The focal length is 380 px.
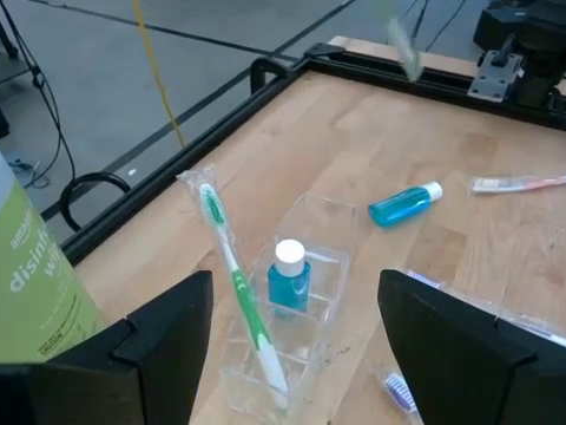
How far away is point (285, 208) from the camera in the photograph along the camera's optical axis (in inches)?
18.20

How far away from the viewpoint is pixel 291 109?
0.628 metres

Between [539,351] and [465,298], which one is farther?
[465,298]

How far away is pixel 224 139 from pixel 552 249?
425 millimetres

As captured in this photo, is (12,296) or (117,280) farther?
(117,280)

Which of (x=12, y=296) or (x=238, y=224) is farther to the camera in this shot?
(x=238, y=224)

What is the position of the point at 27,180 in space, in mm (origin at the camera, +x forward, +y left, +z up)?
(1823, 1277, 163)

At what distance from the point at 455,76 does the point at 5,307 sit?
0.703 m

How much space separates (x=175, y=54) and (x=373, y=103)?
102.60 inches

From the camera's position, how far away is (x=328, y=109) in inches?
24.69

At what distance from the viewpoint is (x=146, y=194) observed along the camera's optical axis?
462mm

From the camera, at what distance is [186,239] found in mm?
426

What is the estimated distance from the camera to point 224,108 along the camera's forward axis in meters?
2.267

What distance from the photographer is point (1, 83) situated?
2.526 metres

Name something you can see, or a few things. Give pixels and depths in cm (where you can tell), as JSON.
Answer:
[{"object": "small blue bottle", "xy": [289, 280], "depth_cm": 32.4}, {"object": "green toothbrush", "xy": [250, 309]}]

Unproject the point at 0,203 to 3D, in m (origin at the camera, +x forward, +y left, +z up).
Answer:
(0.202, 0.157, 0.005)

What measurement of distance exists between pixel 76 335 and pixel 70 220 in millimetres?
1354

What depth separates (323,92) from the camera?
66.6 cm
